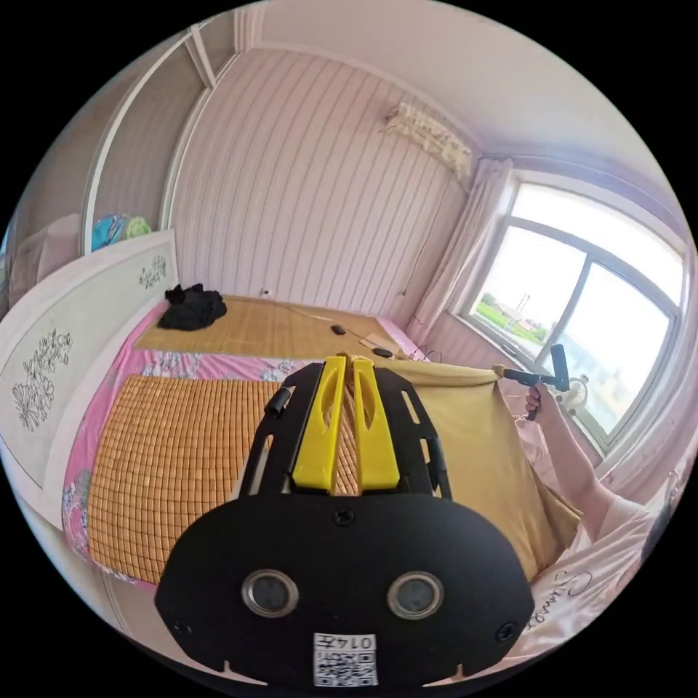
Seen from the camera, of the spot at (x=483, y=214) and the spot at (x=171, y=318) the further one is the spot at (x=483, y=214).
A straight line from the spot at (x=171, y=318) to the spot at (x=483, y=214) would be 290 cm long.
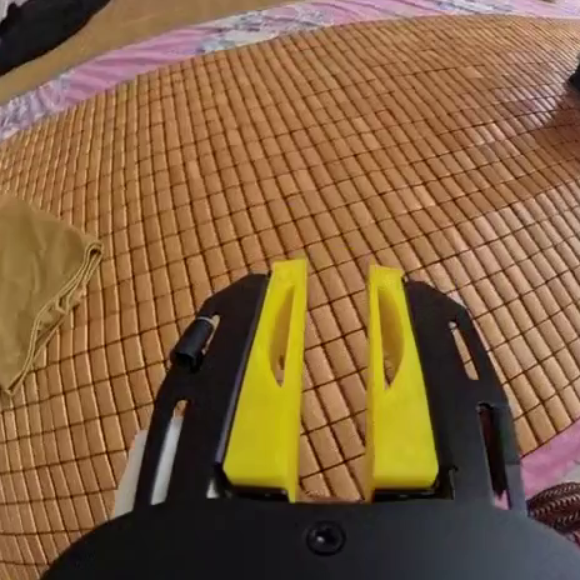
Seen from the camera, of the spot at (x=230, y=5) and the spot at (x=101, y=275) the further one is the spot at (x=230, y=5).
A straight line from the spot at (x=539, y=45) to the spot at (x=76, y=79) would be 124 cm long.
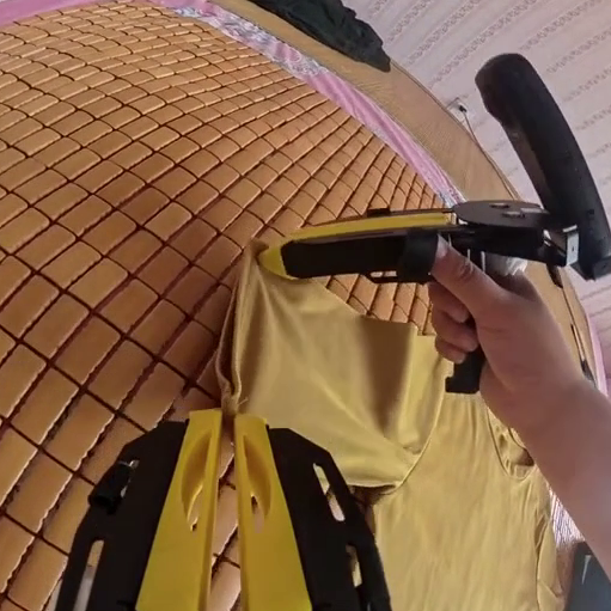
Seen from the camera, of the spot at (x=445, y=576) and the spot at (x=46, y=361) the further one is the spot at (x=445, y=576).
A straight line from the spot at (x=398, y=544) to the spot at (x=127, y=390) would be 27 cm long.
